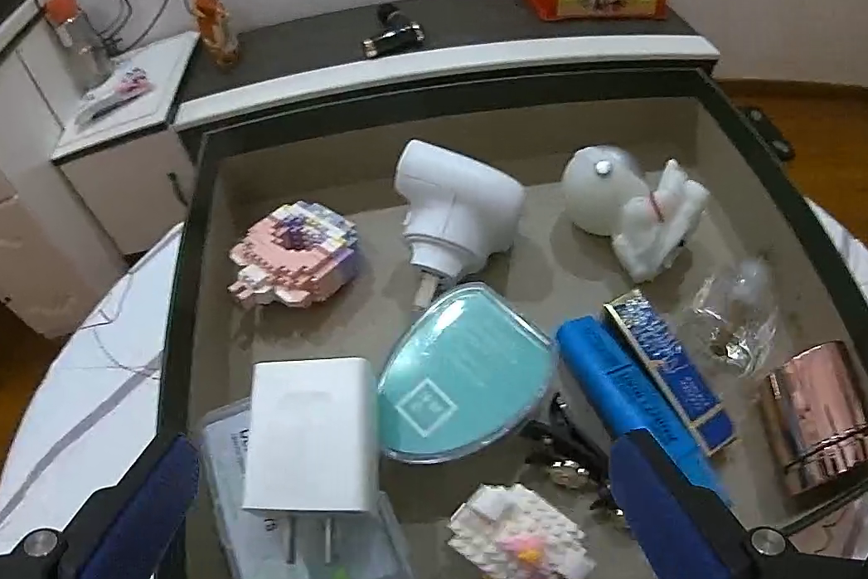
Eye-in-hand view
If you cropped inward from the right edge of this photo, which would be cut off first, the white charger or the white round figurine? The white round figurine
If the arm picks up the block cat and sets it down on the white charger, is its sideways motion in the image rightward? No
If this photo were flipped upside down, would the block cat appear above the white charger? Yes
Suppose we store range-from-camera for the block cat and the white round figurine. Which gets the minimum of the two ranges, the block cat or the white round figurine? The block cat
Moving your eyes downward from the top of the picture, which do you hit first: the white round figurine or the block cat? The white round figurine
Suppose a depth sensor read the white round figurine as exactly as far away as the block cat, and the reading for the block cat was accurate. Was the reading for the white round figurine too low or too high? Too low
